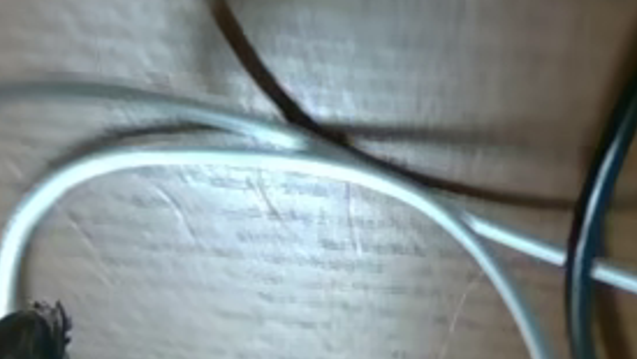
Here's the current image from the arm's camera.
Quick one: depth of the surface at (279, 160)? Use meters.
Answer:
0.127 m
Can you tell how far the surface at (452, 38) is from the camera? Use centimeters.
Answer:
11.1 cm
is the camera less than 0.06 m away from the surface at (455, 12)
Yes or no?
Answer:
no
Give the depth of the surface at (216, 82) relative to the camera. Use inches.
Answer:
4.8 in
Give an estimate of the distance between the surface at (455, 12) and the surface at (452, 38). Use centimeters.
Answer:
0.4 cm
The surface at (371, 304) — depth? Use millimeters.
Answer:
146 mm
